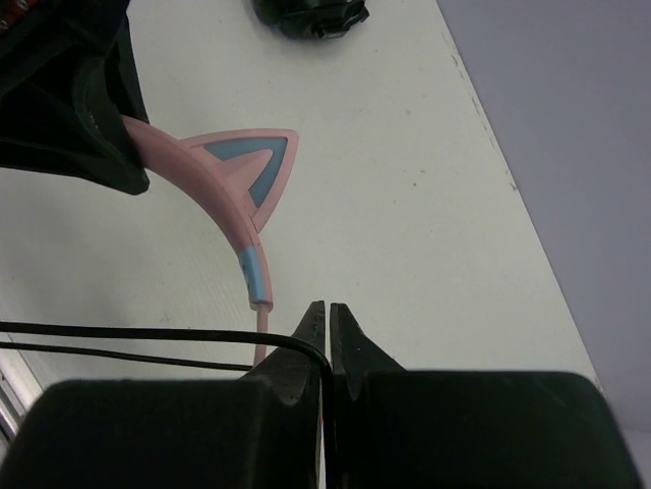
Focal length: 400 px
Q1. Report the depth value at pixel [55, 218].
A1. 36.7 centimetres

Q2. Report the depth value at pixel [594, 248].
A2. 63.7 centimetres

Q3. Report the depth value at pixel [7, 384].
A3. 33.7 centimetres

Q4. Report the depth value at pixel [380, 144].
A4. 55.8 centimetres

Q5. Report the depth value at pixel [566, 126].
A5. 58.8 centimetres

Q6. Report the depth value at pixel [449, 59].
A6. 64.5 centimetres

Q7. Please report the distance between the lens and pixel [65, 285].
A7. 36.5 centimetres

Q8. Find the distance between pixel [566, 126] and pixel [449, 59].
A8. 20.9 centimetres

